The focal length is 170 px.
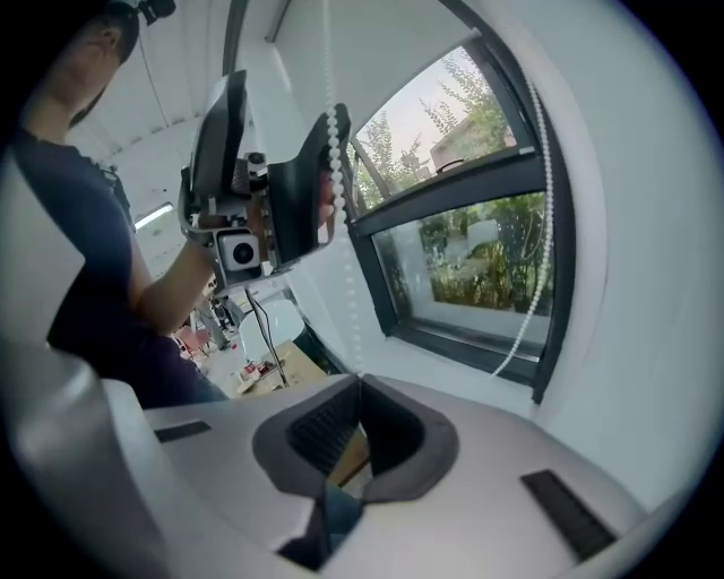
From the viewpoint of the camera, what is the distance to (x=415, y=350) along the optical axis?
31.20 inches

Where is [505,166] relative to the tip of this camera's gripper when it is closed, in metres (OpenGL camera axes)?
(0.309, 0.323, -0.147)

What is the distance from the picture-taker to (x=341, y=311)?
0.813 meters

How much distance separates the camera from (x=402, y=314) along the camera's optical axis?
1027mm

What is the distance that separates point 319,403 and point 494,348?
0.732 meters

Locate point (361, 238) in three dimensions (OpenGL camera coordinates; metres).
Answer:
(-0.015, 0.269, -0.824)

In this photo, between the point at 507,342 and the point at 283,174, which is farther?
the point at 507,342

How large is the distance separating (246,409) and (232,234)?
0.417 ft

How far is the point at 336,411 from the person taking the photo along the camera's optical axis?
81 mm

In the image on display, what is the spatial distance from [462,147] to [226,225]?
708 mm

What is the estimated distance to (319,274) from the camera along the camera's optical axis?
740mm

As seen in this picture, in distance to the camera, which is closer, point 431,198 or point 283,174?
point 283,174

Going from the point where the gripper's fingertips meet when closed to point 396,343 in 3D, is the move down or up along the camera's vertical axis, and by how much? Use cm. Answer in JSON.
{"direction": "down", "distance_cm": 22.5}

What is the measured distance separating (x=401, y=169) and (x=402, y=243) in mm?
395

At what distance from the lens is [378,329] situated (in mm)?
941

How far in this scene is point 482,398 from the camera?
17.45 inches

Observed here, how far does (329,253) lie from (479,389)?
0.798m

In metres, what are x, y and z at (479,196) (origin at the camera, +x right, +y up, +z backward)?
(0.276, 0.232, -0.334)

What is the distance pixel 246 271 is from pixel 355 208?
0.738m

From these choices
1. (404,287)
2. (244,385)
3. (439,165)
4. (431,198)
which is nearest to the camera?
(431,198)

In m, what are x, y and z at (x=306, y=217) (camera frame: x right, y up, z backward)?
(-0.045, 0.058, -0.122)

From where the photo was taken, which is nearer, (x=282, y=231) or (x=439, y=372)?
(x=282, y=231)

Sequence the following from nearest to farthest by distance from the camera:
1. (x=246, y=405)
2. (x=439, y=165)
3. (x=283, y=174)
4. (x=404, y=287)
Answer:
(x=246, y=405) → (x=283, y=174) → (x=439, y=165) → (x=404, y=287)

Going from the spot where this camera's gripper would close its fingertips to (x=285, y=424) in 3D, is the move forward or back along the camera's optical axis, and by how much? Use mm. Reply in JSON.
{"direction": "back", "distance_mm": 56}

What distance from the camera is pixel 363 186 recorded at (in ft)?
2.558

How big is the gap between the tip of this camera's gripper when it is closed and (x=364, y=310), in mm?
776

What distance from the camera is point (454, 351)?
0.649 metres
